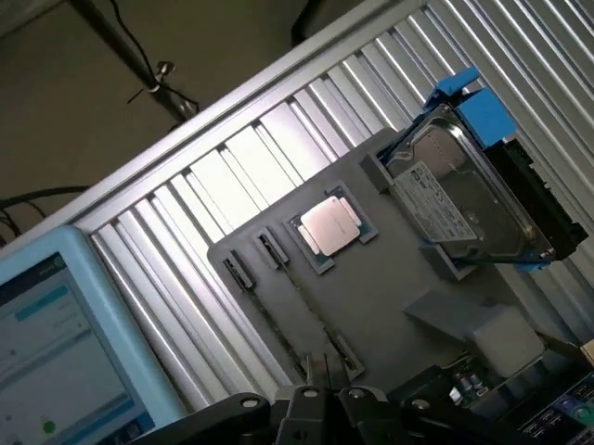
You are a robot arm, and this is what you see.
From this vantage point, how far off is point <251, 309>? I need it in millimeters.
It's roughly 323 mm from the lens.
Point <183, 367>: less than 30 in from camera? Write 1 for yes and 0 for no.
1
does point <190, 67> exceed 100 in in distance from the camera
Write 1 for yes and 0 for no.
0
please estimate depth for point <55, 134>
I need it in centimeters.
Estimated at 125.9 cm.
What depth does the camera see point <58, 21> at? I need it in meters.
1.296 m from the camera.
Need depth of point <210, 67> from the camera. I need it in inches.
Maybe 49.4 in.
